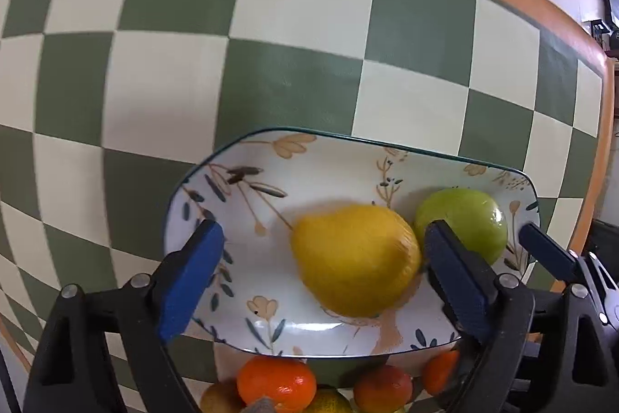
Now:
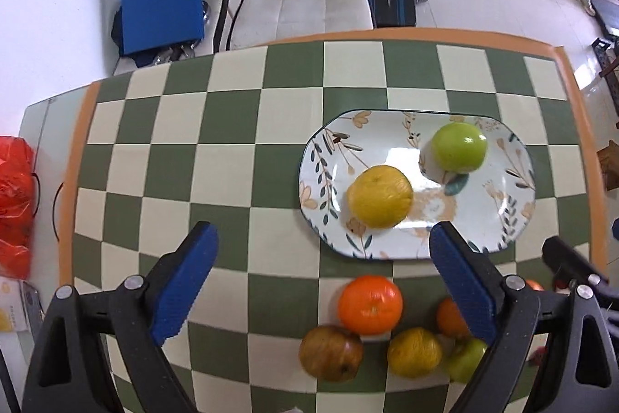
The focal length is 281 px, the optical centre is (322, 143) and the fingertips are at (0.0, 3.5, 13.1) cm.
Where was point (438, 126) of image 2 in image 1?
[440, 177]
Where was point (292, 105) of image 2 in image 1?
[163, 74]
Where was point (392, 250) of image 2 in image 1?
[311, 347]
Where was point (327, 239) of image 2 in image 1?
[217, 334]
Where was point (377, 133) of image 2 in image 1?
[321, 171]
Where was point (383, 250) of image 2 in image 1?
[299, 346]
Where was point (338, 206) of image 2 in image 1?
[234, 282]
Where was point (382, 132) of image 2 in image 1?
[330, 169]
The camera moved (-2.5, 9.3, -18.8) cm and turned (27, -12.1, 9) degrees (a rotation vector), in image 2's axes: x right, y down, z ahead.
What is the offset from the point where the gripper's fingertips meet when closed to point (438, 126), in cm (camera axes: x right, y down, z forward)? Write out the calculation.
In image 1: (440, 177)
Lens distortion: small
Corrected for the turn = (440, 177) rotated by (-27, 12.1, -9) degrees = (569, 315)
Shift in y = 315 − 126 = 189 px
Pixels from centre = 315 − 143 = 172 px
Depth = (focal length × move down − pixels from centre × move ahead) / shift = (281 × 9.3 − 172 × (-18.8)) / 189 = (2613.3 − (-3233.6)) / 189 = 5846.9 / 189 = 30.9 cm
Right of the camera ≈ 13.6 cm
Down from the camera ≈ -2.0 cm
From the fingertips = (right, down, depth) − fingertips = (13.6, -2.0, 30.9) − (0.0, 3.5, 13.1) = (13.6, -5.5, 17.8) cm
Between the fingers? no
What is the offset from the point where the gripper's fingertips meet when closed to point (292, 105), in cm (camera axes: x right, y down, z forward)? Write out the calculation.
In image 1: (163, 74)
Lens distortion: large, but it has little effect on this depth
Corrected for the turn = (163, 74) rotated by (-27, 12.1, -9) degrees = (235, 229)
Shift in y = 229 − 105 = 124 px
Pixels from centre = 229 − 143 = 86 px
Depth = (focal length × move down − pixels from centre × move ahead) / shift = (281 × 9.3 − 86 × (-18.8)) / 124 = (2613.3 − (-1616.8)) / 124 = 4230.1 / 124 = 34.1 cm
Right of the camera = (x − centre x) × depth / focal length = (292 − 322) × 34.1 / 281 = -3.6 cm
Down from the camera = (y − centre y) × depth / focal length = (105 − 143) × 34.1 / 281 = -4.6 cm
From the fingertips = (right, down, depth) − fingertips = (-3.6, -4.6, 34.1) − (0.0, 3.5, 13.1) = (-3.6, -8.1, 21.0) cm
Between the fingers? no
